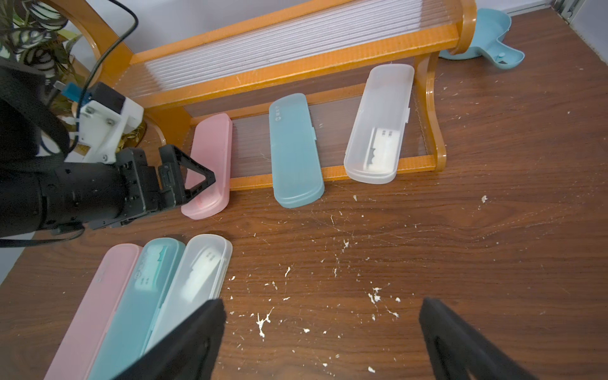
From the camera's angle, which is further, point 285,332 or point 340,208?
point 340,208

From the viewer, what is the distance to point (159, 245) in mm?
364

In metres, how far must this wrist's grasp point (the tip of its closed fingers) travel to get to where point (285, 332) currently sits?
0.208

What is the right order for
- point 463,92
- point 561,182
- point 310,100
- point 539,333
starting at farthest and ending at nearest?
point 310,100 > point 463,92 > point 561,182 > point 539,333

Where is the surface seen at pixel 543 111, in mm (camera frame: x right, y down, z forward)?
(344, -109, 314)

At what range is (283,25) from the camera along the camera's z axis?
0.317 metres

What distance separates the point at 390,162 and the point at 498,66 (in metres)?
0.253

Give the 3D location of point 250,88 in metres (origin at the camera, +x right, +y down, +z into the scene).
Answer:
(-0.073, -0.115, 0.258)

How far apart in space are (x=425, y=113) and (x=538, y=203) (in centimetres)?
17.3

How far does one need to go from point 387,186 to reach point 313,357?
0.231 meters

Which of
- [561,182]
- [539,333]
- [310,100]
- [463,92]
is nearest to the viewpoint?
[539,333]

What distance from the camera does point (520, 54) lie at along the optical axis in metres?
0.343

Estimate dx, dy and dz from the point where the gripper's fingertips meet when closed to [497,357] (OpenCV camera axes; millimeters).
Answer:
(50, -8, -38)

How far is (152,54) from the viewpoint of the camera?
0.375 m

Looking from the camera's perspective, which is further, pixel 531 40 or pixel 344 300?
pixel 531 40

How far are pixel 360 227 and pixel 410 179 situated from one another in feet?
0.336

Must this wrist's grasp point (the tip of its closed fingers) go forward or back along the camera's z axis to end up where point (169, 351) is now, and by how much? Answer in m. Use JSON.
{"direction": "back", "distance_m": 0.029}

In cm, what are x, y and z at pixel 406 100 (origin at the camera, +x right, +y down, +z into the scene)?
(14.9, -13.2, 33.4)

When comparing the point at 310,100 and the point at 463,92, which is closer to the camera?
the point at 463,92

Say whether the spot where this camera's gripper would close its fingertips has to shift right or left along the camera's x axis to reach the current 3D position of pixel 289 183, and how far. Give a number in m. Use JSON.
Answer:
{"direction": "left", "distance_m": 0.033}

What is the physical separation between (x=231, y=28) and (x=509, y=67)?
0.452 m

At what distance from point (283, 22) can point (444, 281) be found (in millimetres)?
396

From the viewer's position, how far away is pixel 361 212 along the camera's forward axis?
0.315 meters

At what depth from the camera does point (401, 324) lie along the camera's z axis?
9.37 inches

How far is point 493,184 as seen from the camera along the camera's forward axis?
285 millimetres

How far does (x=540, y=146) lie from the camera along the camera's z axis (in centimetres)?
29.2

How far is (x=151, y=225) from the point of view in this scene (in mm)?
418
